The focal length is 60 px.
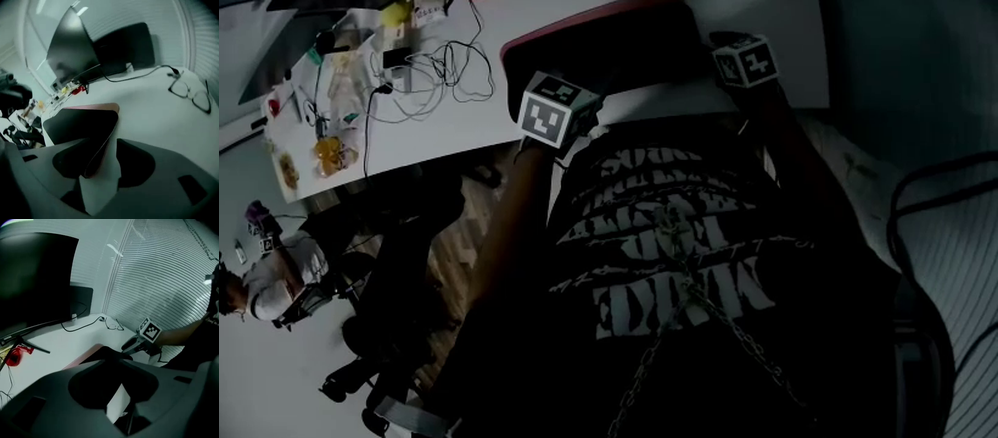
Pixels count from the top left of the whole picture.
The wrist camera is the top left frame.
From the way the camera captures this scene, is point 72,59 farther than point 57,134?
Yes

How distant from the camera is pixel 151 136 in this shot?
0.12 meters

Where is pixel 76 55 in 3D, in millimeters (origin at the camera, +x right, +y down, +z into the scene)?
(-175, -298, 262)

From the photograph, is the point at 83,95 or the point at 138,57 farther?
the point at 83,95

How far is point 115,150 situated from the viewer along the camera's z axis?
126 millimetres

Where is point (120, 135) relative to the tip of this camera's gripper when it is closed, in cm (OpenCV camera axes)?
(4.6, 1.1, 3.8)

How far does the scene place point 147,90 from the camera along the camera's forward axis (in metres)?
0.21

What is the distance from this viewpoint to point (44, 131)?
298mm

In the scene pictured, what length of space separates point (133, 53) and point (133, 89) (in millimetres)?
233

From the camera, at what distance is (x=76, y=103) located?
1.193ft

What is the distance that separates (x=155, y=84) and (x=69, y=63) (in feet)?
1.65

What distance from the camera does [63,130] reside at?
0.20 metres

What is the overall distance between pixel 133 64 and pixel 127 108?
1.024 feet

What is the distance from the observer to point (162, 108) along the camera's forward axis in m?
0.15

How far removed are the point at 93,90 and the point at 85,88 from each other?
0.10m

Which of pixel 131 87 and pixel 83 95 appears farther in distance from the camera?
pixel 83 95

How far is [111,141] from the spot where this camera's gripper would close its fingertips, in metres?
0.05

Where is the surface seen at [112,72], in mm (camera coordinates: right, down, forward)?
(28, -266, 429)

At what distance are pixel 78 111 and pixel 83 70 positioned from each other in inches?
9.93

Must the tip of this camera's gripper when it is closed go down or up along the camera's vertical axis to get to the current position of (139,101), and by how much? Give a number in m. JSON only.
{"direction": "up", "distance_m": 0.072}

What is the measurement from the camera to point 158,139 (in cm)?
10.8

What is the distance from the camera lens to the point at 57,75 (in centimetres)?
49.7

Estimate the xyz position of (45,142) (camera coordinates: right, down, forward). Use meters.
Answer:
(-0.331, 0.179, 0.222)

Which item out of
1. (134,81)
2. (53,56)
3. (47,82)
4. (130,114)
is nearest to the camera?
(130,114)

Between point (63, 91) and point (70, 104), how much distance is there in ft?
1.23

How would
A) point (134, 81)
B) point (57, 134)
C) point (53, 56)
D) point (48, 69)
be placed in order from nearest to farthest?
point (57, 134), point (134, 81), point (53, 56), point (48, 69)

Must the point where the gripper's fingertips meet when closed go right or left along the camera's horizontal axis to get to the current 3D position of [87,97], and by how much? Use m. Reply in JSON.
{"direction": "left", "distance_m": 0.106}
